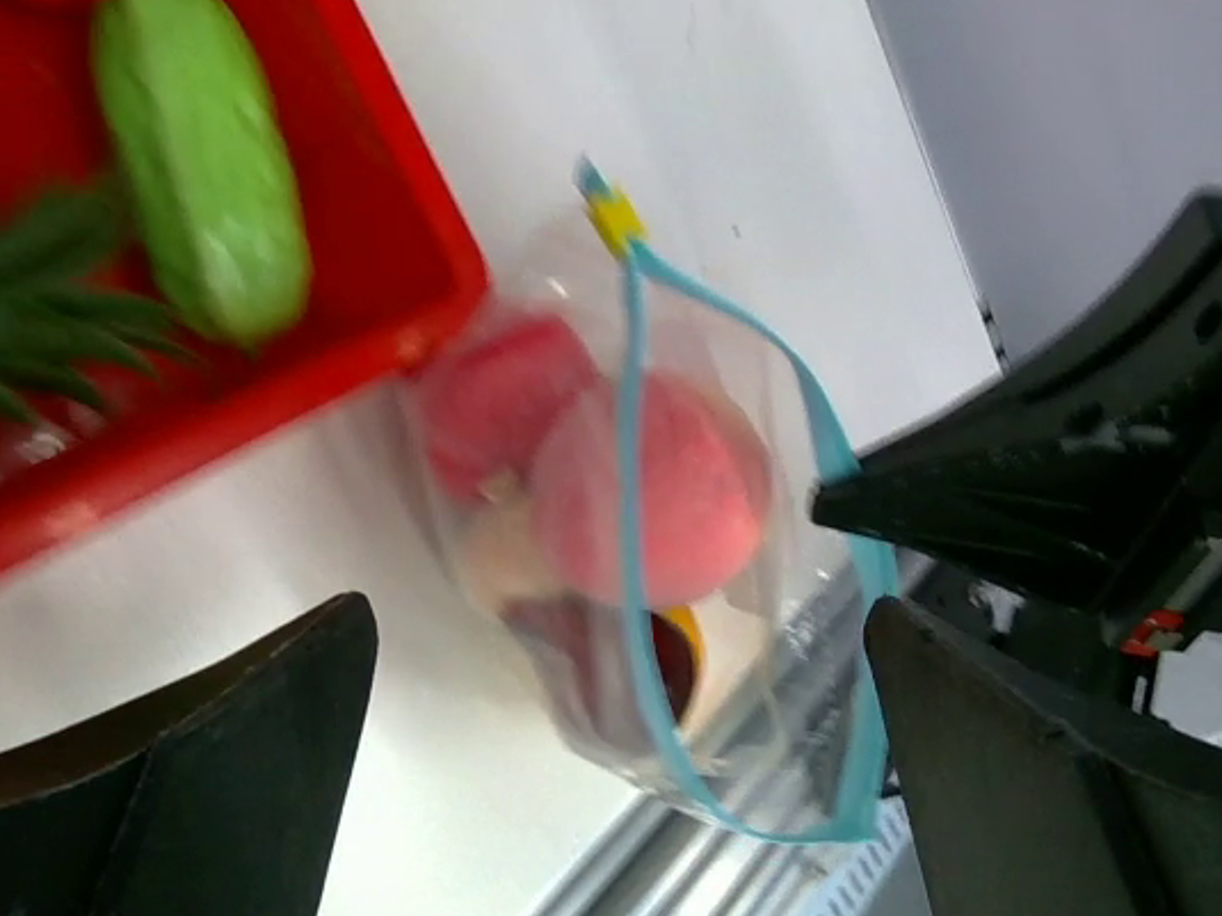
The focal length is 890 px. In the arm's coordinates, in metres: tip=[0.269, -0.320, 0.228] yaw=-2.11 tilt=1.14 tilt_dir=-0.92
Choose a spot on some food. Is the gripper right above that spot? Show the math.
Food: at (174, 67)
Going straight down, the gripper lands at: (249, 618)
Error right in the image ≈ -0.049 m
Error up in the image ≈ 0.163 m
Image right, in the arm's axes = (cos(yaw), sin(yaw)) = (cos(-2.11), sin(-2.11)) = (-0.513, -0.858)
Image up, in the arm's axes = (-sin(yaw), cos(yaw)) = (0.858, -0.513)
Move = error right * image right + error up * image up = -0.049 * (-0.513, -0.858) + 0.163 * (0.858, -0.513) = (0.165, -0.042) m
Target = tip + move = (0.269, -0.320) + (0.165, -0.042) = (0.434, -0.362) m
Length of the move = sqrt(0.165^2 + (-0.042)^2) = 0.170 m
Lined up (within 0.02 m)? 0.170 >= 0.02, so no
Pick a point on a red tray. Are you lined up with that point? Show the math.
Red tray: at (3, 124)
Going straight down, the gripper lands at: (249, 618)
Error right in the image ≈ -0.087 m
Error up in the image ≈ 0.147 m
Image right, in the arm's axes = (cos(yaw), sin(yaw)) = (cos(-2.11), sin(-2.11)) = (-0.513, -0.858)
Image up, in the arm's axes = (-sin(yaw), cos(yaw)) = (0.858, -0.513)
Move = error right * image right + error up * image up = -0.087 * (-0.513, -0.858) + 0.147 * (0.858, -0.513) = (0.171, -0.001) m
Target = tip + move = (0.269, -0.320) + (0.171, -0.001) = (0.440, -0.321) m
Length of the move = sqrt(0.171^2 + (-0.001)^2) = 0.171 m
Lined up (within 0.02 m)? 0.171 >= 0.02, so no
